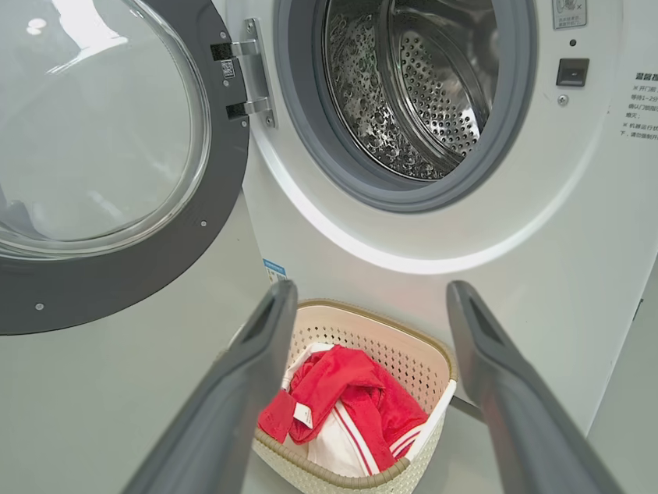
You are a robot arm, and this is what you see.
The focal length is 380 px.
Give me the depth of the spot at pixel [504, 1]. ~0.318 m.
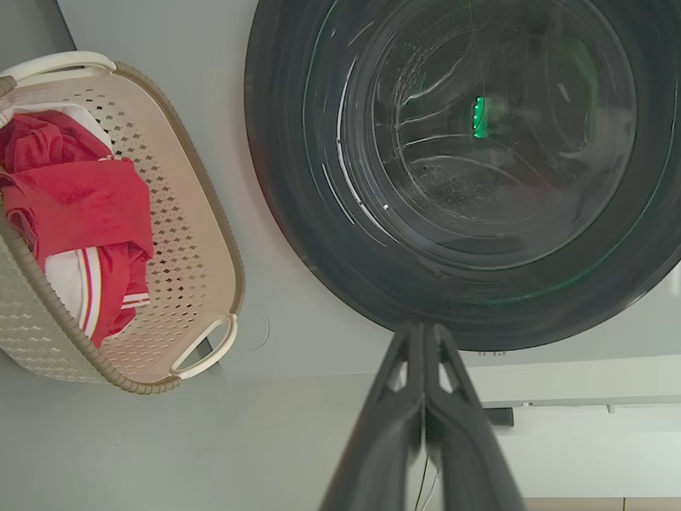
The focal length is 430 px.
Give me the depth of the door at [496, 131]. ~0.476 m.
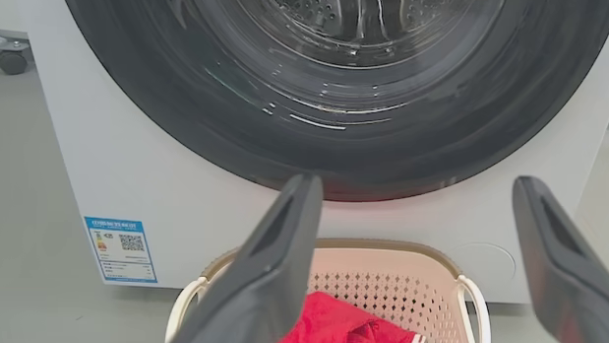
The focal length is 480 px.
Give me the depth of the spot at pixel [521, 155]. ~0.499 m.
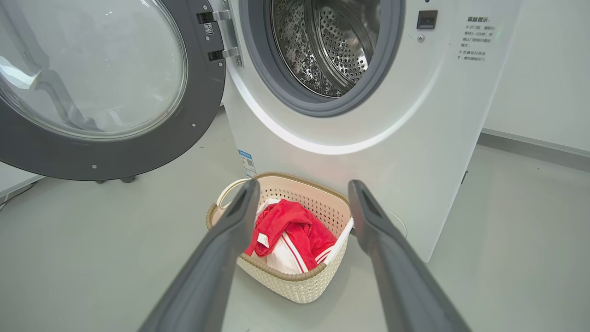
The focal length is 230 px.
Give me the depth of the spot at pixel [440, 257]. ~0.485 m.
